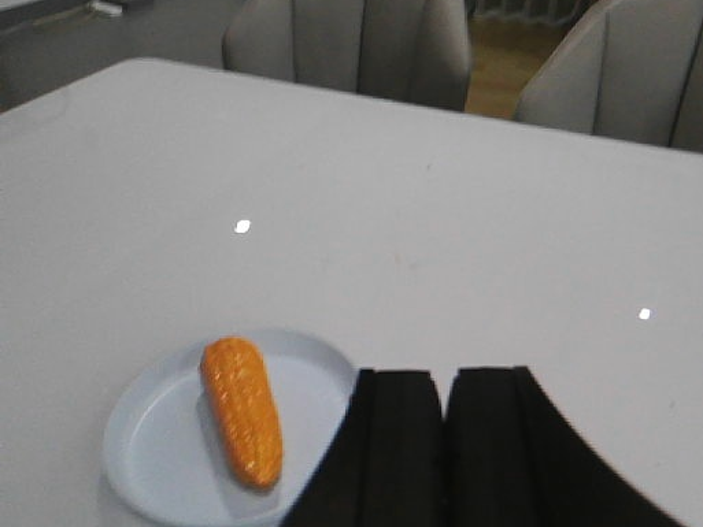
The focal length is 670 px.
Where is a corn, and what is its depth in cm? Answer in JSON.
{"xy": [233, 366], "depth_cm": 50.5}
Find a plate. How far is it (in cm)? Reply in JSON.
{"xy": [166, 466], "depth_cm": 47.7}
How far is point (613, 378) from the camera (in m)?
0.57
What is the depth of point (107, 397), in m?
0.53
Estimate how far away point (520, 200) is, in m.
0.81
